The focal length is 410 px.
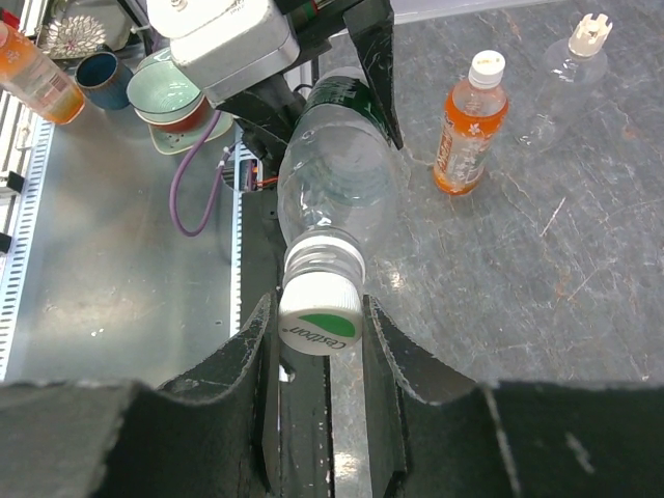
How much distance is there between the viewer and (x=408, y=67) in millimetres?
654

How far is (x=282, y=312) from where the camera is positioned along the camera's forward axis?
130 mm

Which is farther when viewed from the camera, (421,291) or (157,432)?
(421,291)

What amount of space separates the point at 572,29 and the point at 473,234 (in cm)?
38.7

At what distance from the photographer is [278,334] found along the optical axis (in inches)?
4.17

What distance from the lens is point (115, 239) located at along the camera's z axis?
0.62 m

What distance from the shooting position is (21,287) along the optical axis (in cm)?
62.1

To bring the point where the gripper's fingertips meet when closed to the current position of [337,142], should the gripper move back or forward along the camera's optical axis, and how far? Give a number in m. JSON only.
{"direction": "forward", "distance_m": 0.049}

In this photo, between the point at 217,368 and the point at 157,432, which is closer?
the point at 157,432

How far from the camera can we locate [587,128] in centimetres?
57.7

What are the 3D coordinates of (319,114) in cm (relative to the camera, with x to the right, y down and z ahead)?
(-0.6, -7.4, 22.1)

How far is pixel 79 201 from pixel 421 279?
1.828ft

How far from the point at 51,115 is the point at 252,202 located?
15.71 inches

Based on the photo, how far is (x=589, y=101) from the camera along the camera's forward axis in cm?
59.0

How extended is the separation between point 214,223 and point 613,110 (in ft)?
1.99

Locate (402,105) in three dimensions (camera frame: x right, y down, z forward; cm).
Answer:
(11.2, -22.6, 63.3)

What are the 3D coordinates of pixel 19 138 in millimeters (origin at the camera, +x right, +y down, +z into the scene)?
(-557, -200, 719)

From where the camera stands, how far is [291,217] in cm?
18.7

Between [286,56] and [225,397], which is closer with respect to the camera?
[225,397]

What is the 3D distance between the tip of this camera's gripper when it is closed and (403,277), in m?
0.41

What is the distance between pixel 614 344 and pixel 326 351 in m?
0.49

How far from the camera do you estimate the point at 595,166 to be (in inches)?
21.95

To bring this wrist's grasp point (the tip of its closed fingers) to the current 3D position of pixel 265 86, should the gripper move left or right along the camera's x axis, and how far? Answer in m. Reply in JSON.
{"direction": "left", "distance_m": 0.035}

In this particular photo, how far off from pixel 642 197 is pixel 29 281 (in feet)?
2.94

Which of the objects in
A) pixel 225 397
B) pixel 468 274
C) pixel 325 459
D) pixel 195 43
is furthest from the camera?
pixel 468 274

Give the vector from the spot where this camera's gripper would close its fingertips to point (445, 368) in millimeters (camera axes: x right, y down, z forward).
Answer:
(26, 4, -66)

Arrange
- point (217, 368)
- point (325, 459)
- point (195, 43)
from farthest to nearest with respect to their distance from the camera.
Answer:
1. point (325, 459)
2. point (195, 43)
3. point (217, 368)
